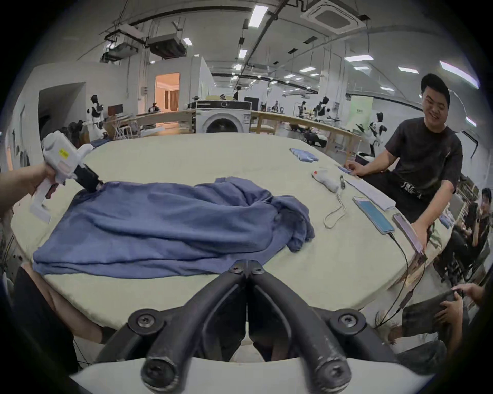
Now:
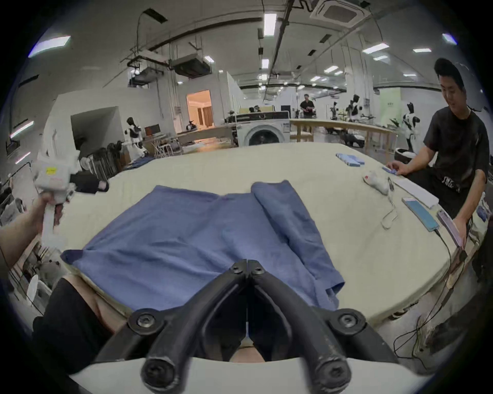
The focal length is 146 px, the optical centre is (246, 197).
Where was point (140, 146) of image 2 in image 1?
[100, 127]
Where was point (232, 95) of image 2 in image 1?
[202, 81]
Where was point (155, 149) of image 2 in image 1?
[115, 130]
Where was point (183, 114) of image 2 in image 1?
[148, 95]
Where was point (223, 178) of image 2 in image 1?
[166, 163]
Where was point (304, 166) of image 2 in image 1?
[252, 156]
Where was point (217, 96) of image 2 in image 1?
[186, 80]
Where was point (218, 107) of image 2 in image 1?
[185, 91]
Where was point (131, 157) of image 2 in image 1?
[90, 138]
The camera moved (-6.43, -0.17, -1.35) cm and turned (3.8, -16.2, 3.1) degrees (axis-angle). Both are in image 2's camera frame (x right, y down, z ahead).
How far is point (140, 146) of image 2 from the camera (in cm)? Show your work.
In image 1: (100, 127)
Lens distortion: too large to triangulate
Estimated depth ~ 313.2 cm
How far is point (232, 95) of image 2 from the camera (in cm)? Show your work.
In image 1: (202, 81)
Lens distortion: too large to triangulate
Estimated depth ~ 557.4 cm
